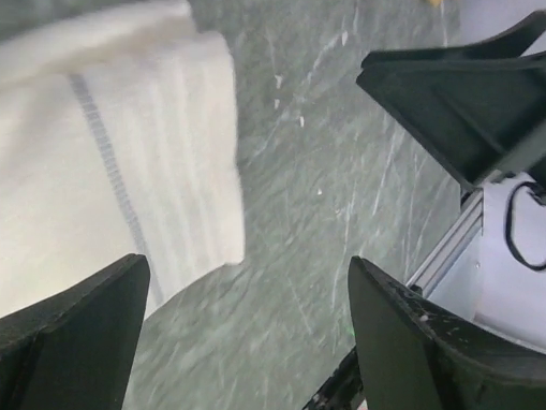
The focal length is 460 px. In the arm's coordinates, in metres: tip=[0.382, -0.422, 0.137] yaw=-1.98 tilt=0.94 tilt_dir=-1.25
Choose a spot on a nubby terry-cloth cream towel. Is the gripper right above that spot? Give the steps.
Nubby terry-cloth cream towel: at (34, 162)
Going straight down, the gripper lands at: (99, 196)
Error right in the image ≈ -0.026 m
Error up in the image ≈ 0.020 m
Image right, in the arm's axes = (cos(yaw), sin(yaw)) = (cos(-1.98), sin(-1.98)) = (-0.398, -0.917)
Image up, in the arm's axes = (-sin(yaw), cos(yaw)) = (0.917, -0.398)
Move = error right × image right + error up × image up = -0.026 × (-0.398, -0.917) + 0.020 × (0.917, -0.398) = (0.029, 0.016) m
Goal = tip + move = (0.382, -0.422) + (0.029, 0.016) = (0.411, -0.406) m
Distance to move = √(0.029² + 0.016²) = 0.033 m
Lined up (within 0.02 m)? 0.033 ≥ 0.02, so no
